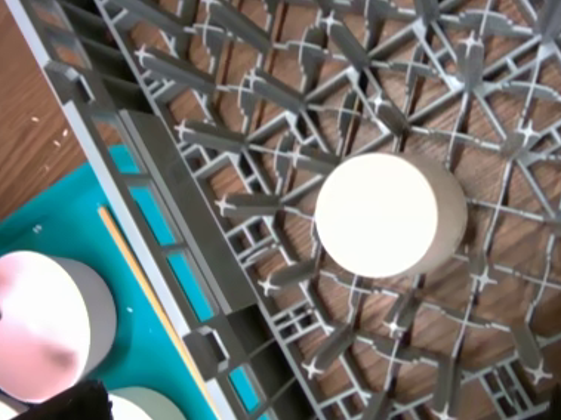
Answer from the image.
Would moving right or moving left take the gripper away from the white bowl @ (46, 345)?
right

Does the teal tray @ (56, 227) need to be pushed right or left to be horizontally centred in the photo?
right

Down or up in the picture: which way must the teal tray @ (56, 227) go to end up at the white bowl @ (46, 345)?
down

